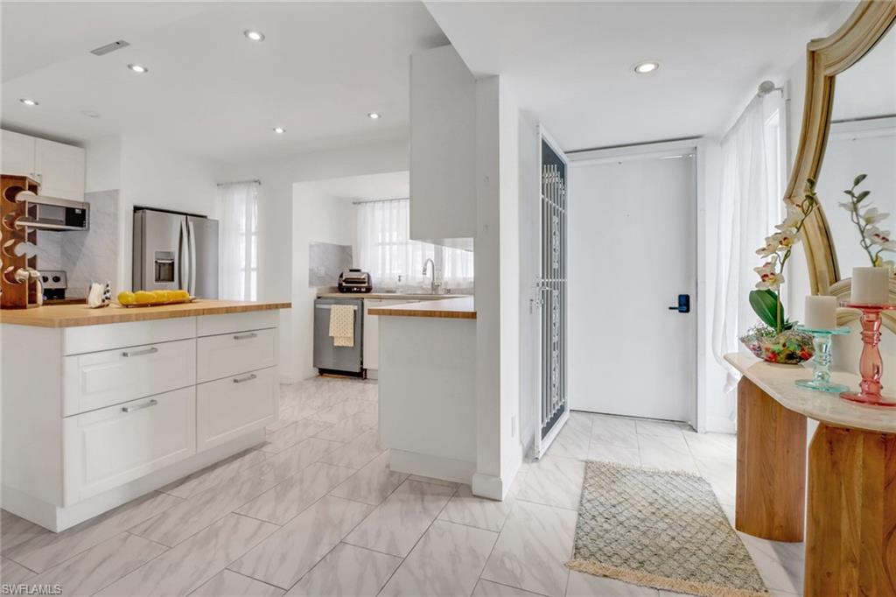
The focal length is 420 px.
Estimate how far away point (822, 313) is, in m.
1.34
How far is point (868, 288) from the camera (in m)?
1.21
